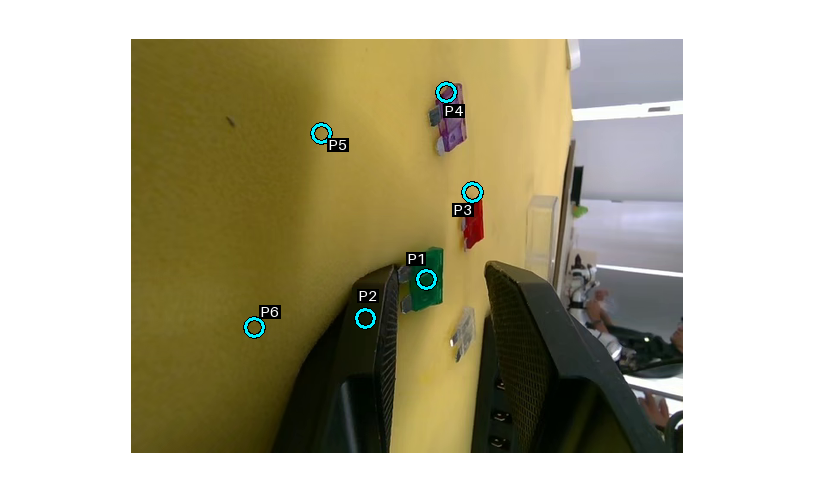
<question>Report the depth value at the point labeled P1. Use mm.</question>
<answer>Roughly 103 mm from the viewpoint.</answer>
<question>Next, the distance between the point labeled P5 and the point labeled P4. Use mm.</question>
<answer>Around 58 mm.</answer>
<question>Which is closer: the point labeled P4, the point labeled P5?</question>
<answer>I'd say the point labeled P5.</answer>
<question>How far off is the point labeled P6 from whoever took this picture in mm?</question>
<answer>The point labeled P6 sits about 63 mm away.</answer>
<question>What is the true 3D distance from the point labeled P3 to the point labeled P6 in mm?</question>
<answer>Looks like 112 mm.</answer>
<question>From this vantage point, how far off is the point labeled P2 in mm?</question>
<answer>It's about 68 mm away.</answer>
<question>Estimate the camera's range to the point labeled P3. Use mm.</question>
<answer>Roughly 151 mm from the viewpoint.</answer>
